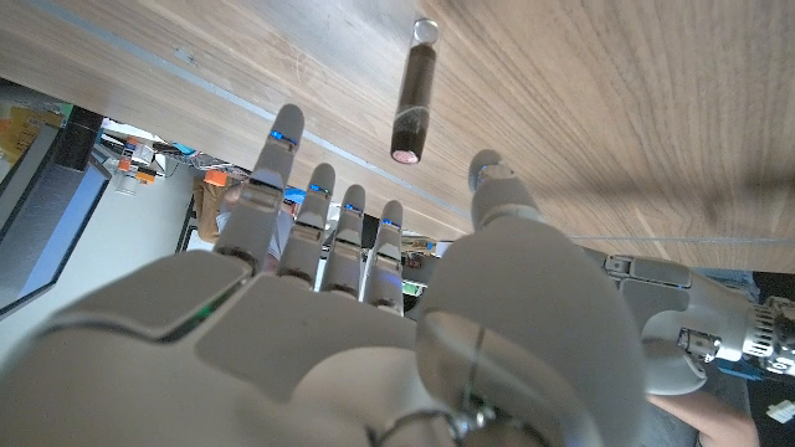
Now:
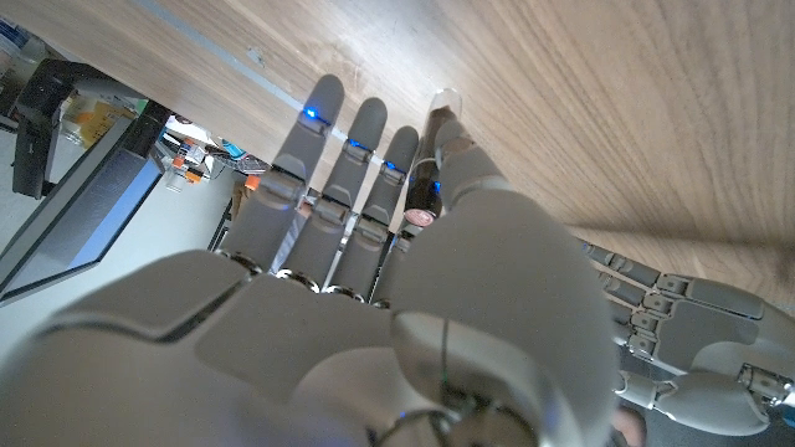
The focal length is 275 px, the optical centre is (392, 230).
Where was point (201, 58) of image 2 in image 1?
[124, 61]
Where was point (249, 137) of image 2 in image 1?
[195, 135]
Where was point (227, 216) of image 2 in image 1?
[192, 214]
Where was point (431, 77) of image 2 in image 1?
[375, 68]
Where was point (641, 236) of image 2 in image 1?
[590, 196]
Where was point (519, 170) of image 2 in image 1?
[474, 148]
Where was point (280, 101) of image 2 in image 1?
[222, 99]
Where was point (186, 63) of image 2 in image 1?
[108, 67]
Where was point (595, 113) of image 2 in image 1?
[535, 93]
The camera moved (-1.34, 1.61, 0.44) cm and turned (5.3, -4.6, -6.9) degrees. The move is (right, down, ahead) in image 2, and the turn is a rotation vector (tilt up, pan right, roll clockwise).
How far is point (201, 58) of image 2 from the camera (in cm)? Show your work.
Same point in image 1: (124, 61)
Lens distortion: small, but non-square pixels can throw off triangulation
Depth by eye ≈ 28.9 cm
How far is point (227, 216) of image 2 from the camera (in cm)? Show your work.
Same point in image 1: (192, 214)
Lens distortion: small
Without the rotation = (192, 214) rotated by (-5.3, 4.6, 6.9) degrees = (226, 218)
Shift in y = 218 - 216 = 2 px, too small to triangulate
Depth by eye ≈ 176.6 cm
